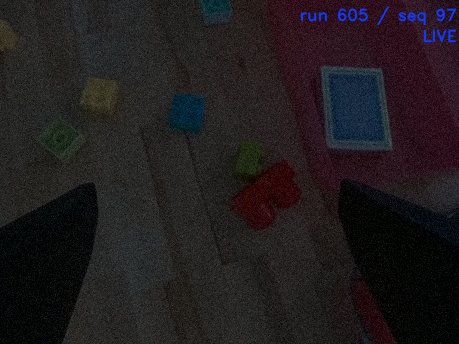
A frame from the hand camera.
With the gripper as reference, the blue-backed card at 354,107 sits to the right.
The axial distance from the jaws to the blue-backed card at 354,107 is 25.9 cm.
